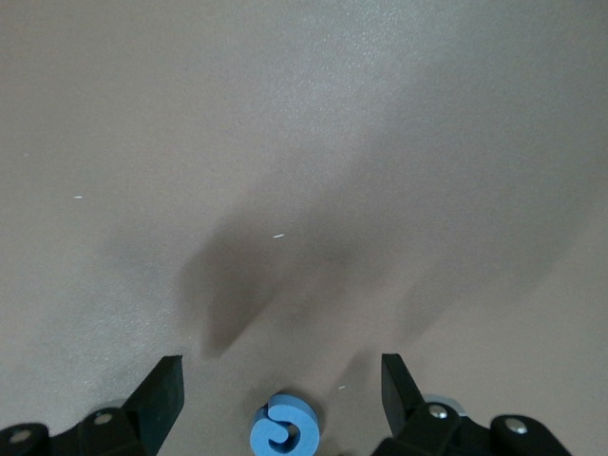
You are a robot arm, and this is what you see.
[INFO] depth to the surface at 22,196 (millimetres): 156
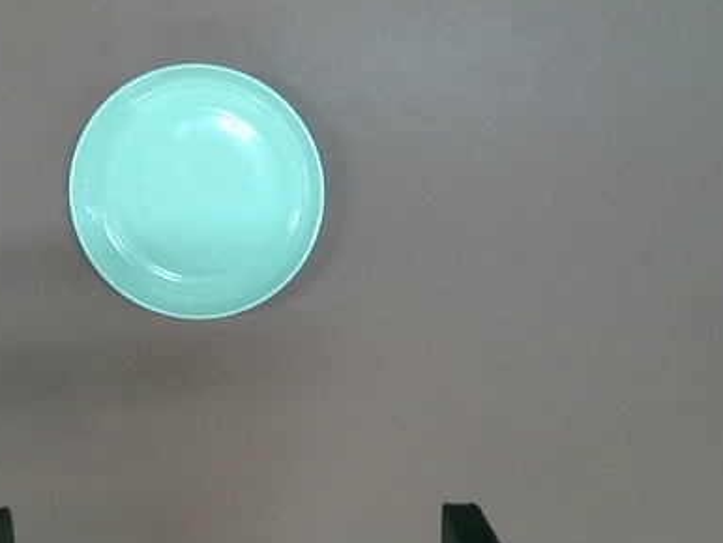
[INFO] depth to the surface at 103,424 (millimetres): 600
